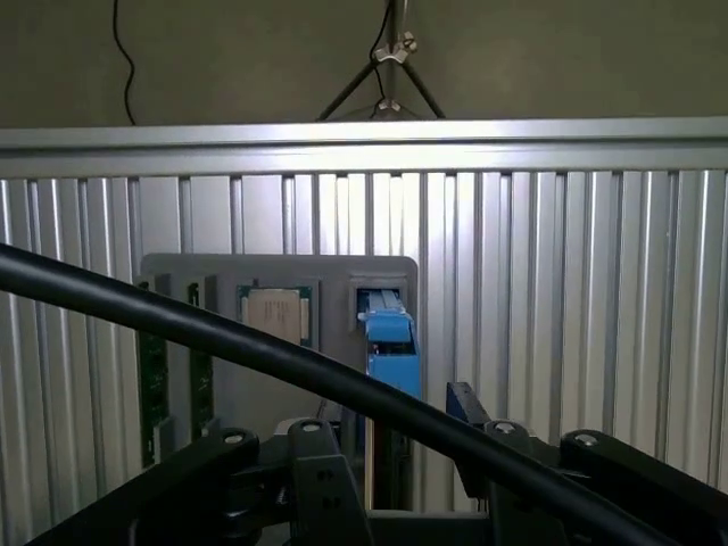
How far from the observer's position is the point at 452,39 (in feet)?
3.818

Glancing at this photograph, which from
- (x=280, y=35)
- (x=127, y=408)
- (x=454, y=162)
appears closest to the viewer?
(x=454, y=162)

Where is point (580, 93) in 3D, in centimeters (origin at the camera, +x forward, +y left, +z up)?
(115.4, -56.5, 47.9)

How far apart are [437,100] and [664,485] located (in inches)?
47.44

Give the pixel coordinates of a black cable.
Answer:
(172, 325)

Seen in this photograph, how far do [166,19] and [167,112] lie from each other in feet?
0.796

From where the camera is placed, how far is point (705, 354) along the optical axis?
1.091 feet

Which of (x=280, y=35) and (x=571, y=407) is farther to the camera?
(x=280, y=35)

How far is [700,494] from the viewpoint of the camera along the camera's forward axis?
0.263 feet

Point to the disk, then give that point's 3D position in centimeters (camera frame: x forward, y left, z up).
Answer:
(390, 342), at (18.0, -1.1, -2.6)

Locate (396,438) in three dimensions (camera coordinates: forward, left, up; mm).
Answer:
(182, -13, -66)

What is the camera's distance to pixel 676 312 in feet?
1.087

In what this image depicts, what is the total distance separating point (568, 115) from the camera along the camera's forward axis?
1.160 meters

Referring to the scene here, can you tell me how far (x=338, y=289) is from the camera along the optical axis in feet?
1.080

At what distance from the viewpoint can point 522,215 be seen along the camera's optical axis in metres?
0.330

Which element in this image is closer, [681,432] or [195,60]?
[681,432]

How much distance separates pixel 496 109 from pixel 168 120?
861mm

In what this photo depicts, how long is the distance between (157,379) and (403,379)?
0.231m

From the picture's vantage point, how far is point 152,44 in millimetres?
1168
